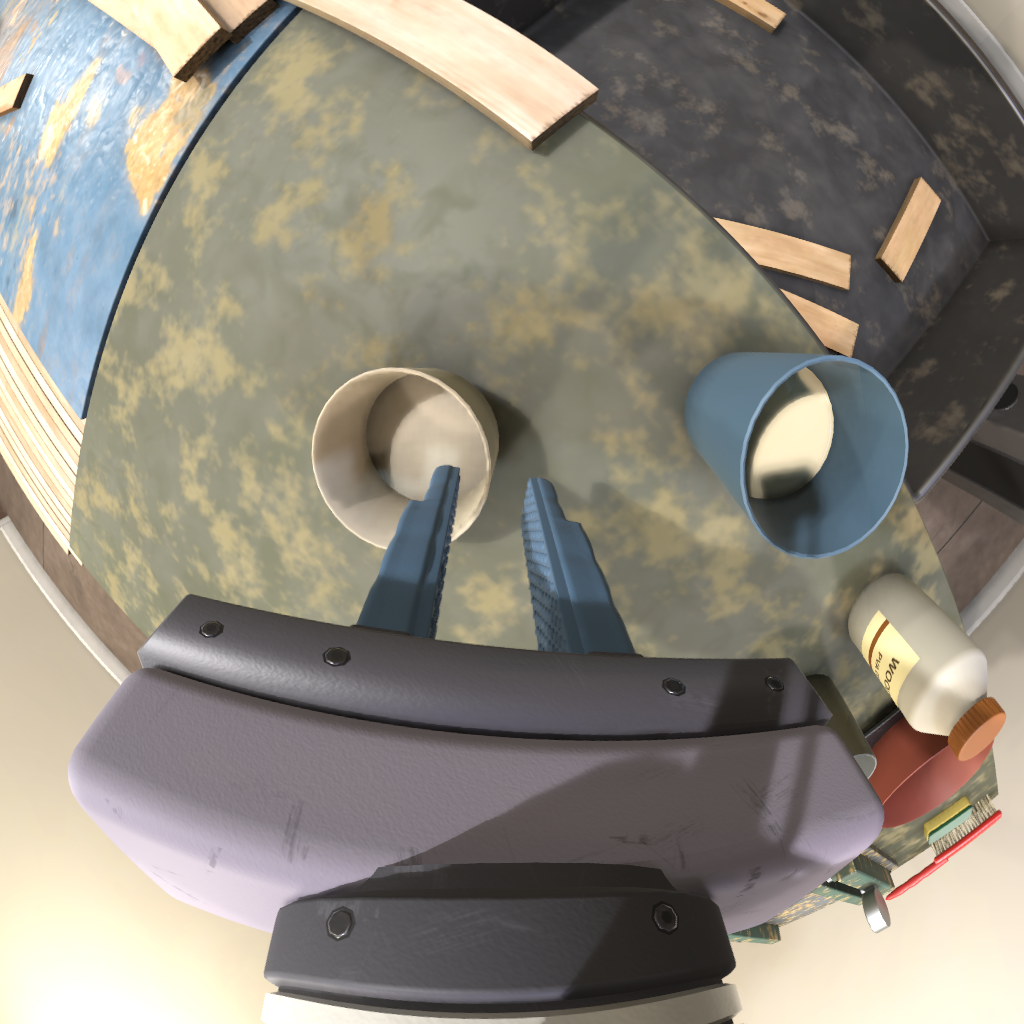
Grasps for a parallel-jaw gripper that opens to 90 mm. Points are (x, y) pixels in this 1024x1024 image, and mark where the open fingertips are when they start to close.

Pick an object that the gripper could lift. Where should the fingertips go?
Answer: [[889, 204], [920, 259]]

